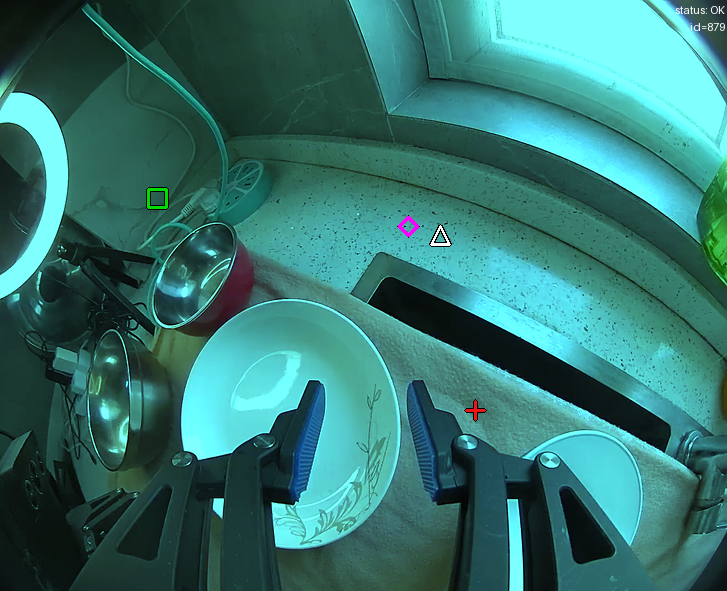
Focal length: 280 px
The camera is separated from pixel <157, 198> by 14.0 inches.
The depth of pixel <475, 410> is 6.5 inches.
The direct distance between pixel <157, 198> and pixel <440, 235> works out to 18.2 inches.
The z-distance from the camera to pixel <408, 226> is 10.8 inches.
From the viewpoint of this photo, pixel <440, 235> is 10.3 inches away.
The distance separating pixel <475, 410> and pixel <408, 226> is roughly 7.5 inches.
